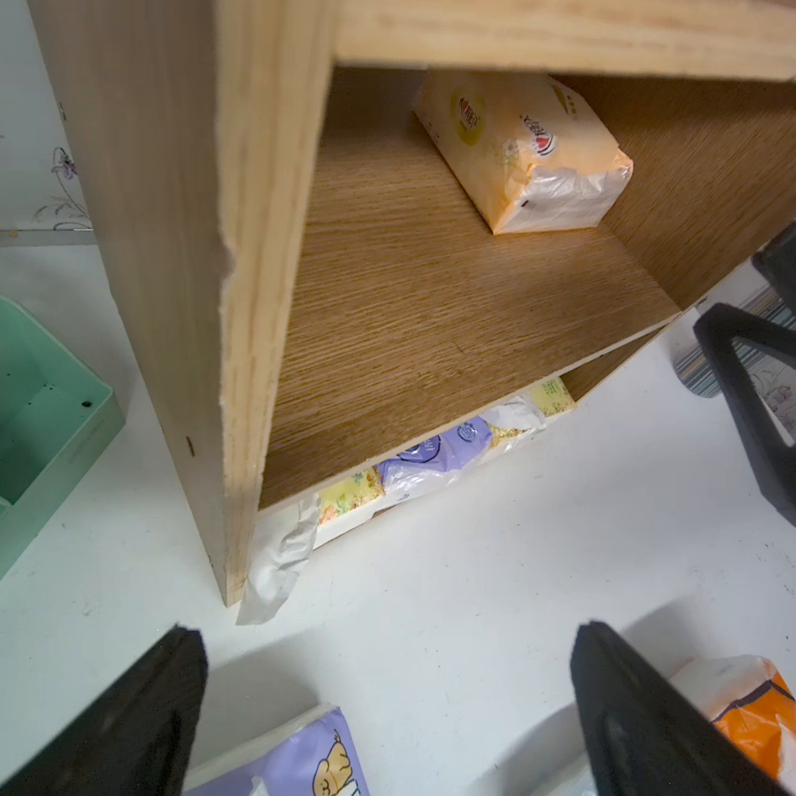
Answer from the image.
Question: nearest to the jaws — the purple pack at x=300, y=761 or the pale yellow pack at x=539, y=164?
Answer: purple pack

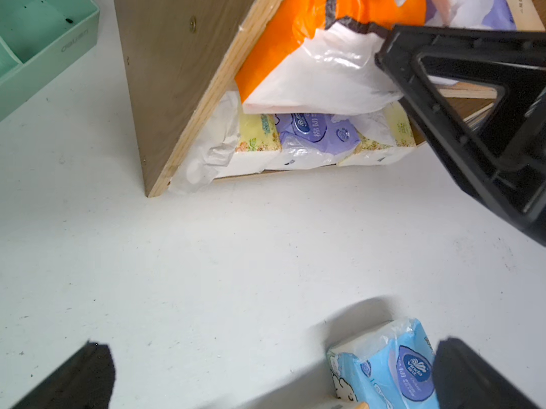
Question: nearest to the jaws — the blue pack at x=381, y=366 or the tissue box at x=259, y=147?
Answer: tissue box

